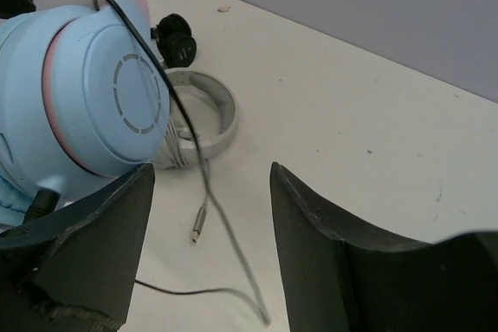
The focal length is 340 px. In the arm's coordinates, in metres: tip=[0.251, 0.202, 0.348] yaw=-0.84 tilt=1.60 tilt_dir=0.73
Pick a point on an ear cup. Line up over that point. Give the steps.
Ear cup: at (87, 103)
Going straight down, the gripper lands at: (241, 328)
Offset right in the picture ≈ -0.039 m
Offset up in the picture ≈ 0.000 m
Picture right, in the arm's axes = (cos(yaw), sin(yaw)) = (cos(-0.84), sin(-0.84)) = (0.667, -0.745)
Picture up, in the arm's axes = (-sin(yaw), cos(yaw)) = (0.745, 0.667)
Move = offset right × picture right + offset up × picture up = -0.039 × (0.667, -0.745) + 0.000 × (0.745, 0.667) = (-0.026, 0.029) m
New position = tip + move = (0.251, 0.202) + (-0.026, 0.029) = (0.225, 0.231) m
Length of the move = √((-0.026)² + 0.029²) = 0.039 m
Lined up before moving (within 0.02 m)? 0.039 ≥ 0.02, so no
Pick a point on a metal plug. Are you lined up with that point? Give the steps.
Metal plug: at (198, 222)
Going straight down, the gripper lands at: (241, 328)
Offset right in the picture ≈ -0.054 m
Offset up in the picture ≈ 0.125 m
Picture right, in the arm's axes = (cos(yaw), sin(yaw)) = (cos(-0.84), sin(-0.84)) = (0.667, -0.745)
Picture up, in the arm's axes = (-sin(yaw), cos(yaw)) = (0.745, 0.667)
Move = offset right × picture right + offset up × picture up = -0.054 × (0.667, -0.745) + 0.125 × (0.745, 0.667) = (0.057, 0.124) m
New position = tip + move = (0.251, 0.202) + (0.057, 0.124) = (0.308, 0.326) m
Length of the move = √(0.057² + 0.124²) = 0.136 m
Lined up (within 0.02 m)? 0.136 ≥ 0.02, so no
